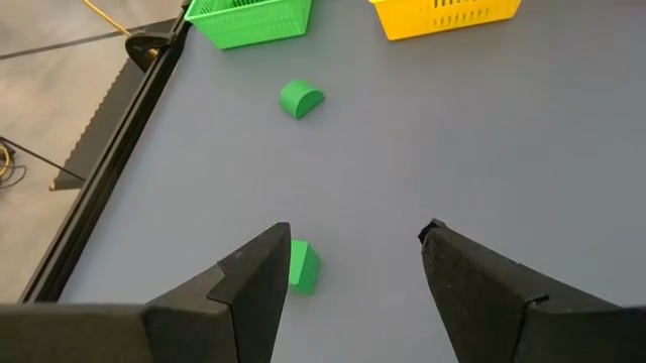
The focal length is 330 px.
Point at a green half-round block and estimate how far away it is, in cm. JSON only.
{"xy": [301, 96], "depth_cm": 32.0}
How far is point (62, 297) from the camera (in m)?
0.295
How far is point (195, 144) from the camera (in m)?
0.357
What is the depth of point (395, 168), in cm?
27.1
